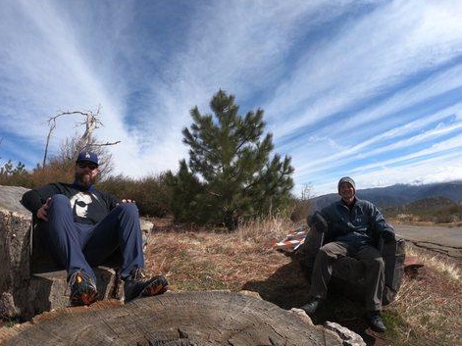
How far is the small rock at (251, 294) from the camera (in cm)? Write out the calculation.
Endpoints: (238, 292), (261, 298)
True size ≈ 14.3 cm
Size in the image = sqrt((261 - 238)^2 + (298 - 292)^2) = 24 px
Focal length ≈ 350 px
Depth = focal length * true size / size in the image = 350 * 14.3 / 24 = 208.5 cm
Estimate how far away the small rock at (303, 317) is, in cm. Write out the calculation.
Endpoints: (290, 308), (314, 324)
True size ≈ 17.1 cm
Size in the image = sqrt((314 - 290)^2 + (324 - 308)^2) = 29 px
Depth = focal length * true size / size in the image = 350 * 17.1 / 29 = 206.4 cm
